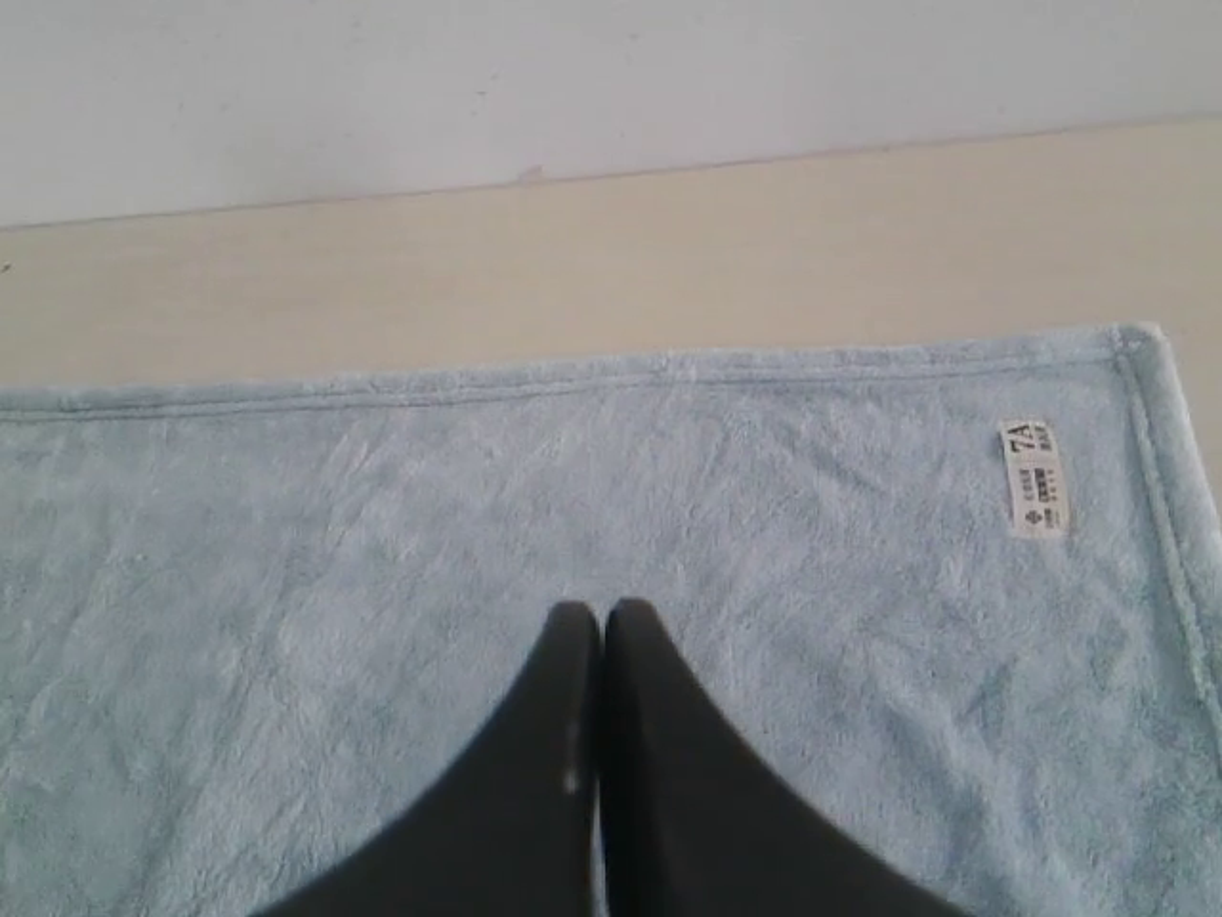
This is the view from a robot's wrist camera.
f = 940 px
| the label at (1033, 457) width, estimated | 2 centimetres |
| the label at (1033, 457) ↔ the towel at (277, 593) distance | 34 centimetres |
